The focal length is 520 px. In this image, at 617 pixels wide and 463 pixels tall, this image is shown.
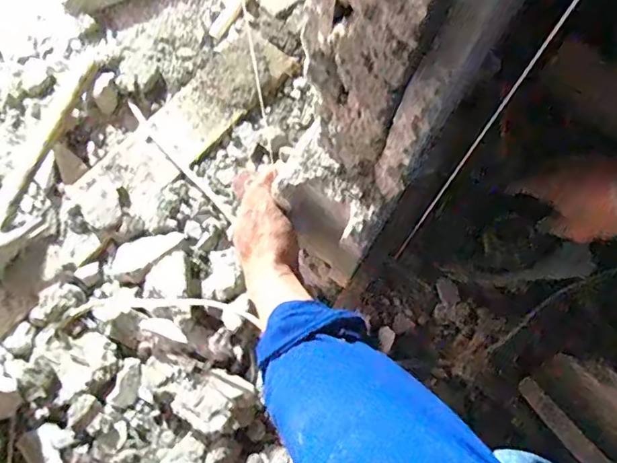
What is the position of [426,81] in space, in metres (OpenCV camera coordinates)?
(0.065, -0.082, 0.288)

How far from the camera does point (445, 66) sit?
27.9 centimetres

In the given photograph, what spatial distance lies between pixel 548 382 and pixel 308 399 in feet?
1.305

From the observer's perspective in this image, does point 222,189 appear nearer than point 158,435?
No

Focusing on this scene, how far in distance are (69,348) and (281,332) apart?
16.66 inches

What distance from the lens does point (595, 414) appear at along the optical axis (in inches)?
22.32

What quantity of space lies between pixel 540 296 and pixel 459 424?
0.409 meters

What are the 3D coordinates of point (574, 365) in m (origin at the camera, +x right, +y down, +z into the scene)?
(0.302, 0.152, 0.594)

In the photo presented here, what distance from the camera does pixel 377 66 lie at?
0.278 m

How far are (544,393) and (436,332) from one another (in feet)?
0.437

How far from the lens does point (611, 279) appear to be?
2.086 ft

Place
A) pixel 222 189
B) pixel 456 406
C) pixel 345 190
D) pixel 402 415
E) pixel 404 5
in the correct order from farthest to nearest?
pixel 222 189 > pixel 456 406 > pixel 345 190 > pixel 402 415 > pixel 404 5

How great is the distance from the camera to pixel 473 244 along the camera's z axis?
65.5 cm

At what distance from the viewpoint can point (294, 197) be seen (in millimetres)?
438

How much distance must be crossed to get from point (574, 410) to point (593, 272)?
169mm

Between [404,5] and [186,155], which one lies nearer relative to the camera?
[404,5]

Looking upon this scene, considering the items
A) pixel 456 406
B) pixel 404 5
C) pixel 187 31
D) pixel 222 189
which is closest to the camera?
pixel 404 5

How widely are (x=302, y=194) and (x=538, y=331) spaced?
36.3 centimetres

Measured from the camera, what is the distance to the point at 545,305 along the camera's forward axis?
63.0 cm

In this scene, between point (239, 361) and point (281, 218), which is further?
point (239, 361)

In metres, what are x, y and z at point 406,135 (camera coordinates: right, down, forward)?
(0.063, -0.061, 0.334)

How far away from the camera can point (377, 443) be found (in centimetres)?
26.7

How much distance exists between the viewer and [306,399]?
0.306m
